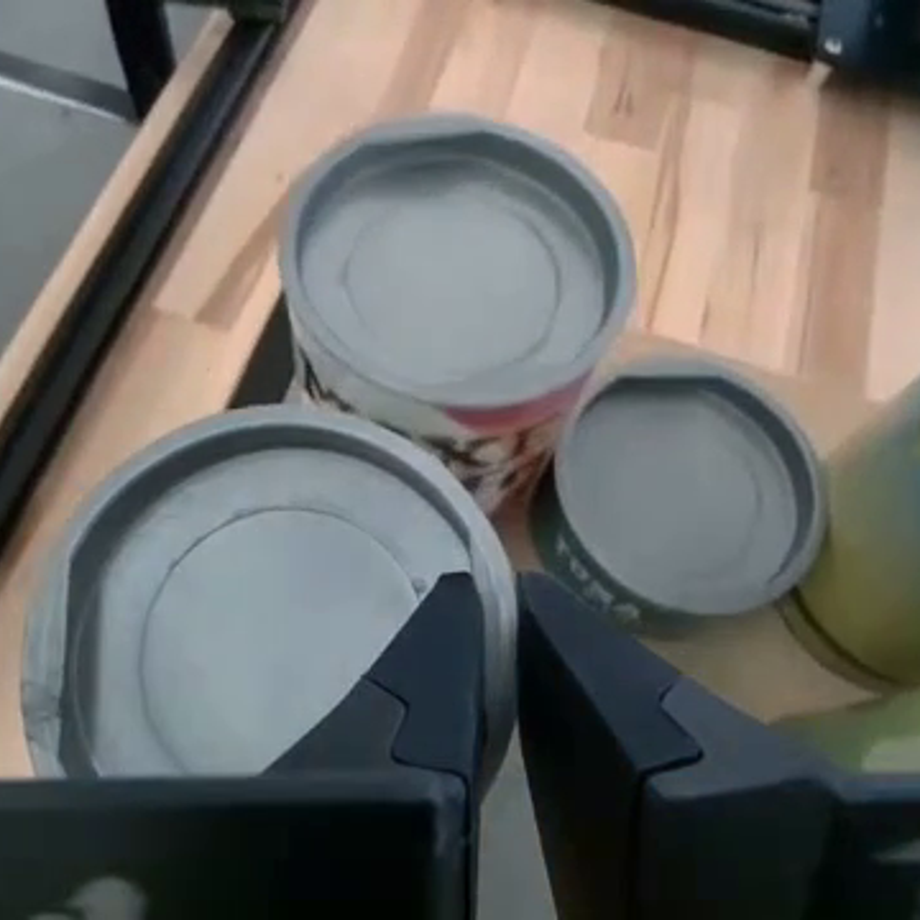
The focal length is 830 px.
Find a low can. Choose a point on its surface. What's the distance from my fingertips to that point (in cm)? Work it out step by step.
Where the fingertips would meet: at (497, 613), depth: about 11.0 cm
Low can: at (453, 233), depth: about 15.2 cm
Forward = object depth - fingertip depth = 15.2 - 11.0 = 4.2 cm
Right of the fingertips: about -0.4 cm
Down from the fingertips: about -6.2 cm
Straight-line distance = sqrt(forward^2 + right^2 + down^2) = sqrt(4.2^2 + (-0.4)^2 + (-6.2)^2) = 7.5 cm
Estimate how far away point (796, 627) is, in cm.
20.4
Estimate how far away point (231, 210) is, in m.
0.416
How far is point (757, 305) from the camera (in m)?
0.411
